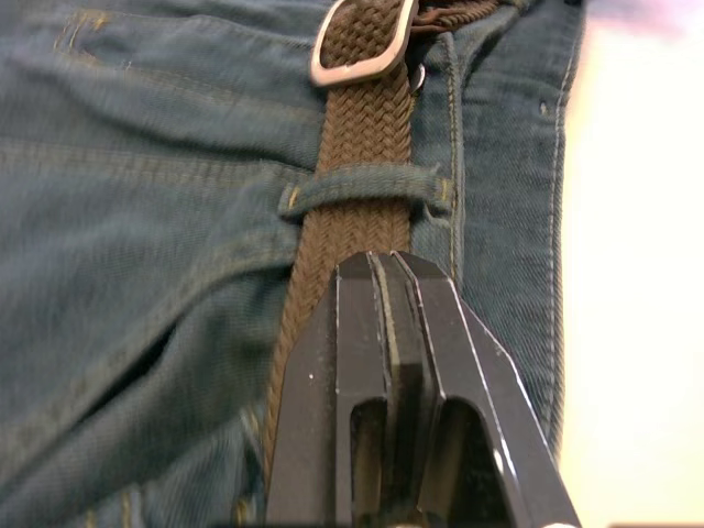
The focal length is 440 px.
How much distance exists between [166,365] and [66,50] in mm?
167

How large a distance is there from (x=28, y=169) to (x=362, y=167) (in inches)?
4.74

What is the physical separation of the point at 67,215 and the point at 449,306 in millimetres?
128

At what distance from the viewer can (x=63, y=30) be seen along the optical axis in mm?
192

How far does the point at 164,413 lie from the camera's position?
8.8cm

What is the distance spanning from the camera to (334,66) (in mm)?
134

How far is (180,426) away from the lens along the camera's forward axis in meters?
0.09

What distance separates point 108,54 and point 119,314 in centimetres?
12.9

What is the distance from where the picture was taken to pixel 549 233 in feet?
0.38

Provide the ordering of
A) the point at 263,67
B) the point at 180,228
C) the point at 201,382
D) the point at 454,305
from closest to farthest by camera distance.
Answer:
the point at 454,305
the point at 201,382
the point at 180,228
the point at 263,67

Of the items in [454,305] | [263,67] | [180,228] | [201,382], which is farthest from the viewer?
[263,67]

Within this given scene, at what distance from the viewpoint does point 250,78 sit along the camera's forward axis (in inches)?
6.33

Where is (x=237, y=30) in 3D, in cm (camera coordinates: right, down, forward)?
(-4.6, -9.4, 17.6)

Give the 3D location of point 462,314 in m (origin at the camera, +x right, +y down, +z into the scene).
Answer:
(0.017, 0.008, 0.067)

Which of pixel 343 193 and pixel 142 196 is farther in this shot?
pixel 142 196

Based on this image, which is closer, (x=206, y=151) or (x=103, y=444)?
(x=103, y=444)

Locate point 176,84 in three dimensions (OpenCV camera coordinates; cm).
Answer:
(-6.6, -6.7, 16.4)

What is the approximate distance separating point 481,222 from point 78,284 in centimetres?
11.3

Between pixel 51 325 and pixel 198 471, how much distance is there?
2.55 inches

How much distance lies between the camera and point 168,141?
5.90 inches

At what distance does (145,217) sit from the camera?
13.4 centimetres

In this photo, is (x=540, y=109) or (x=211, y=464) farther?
(x=540, y=109)

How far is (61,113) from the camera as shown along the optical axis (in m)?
0.16
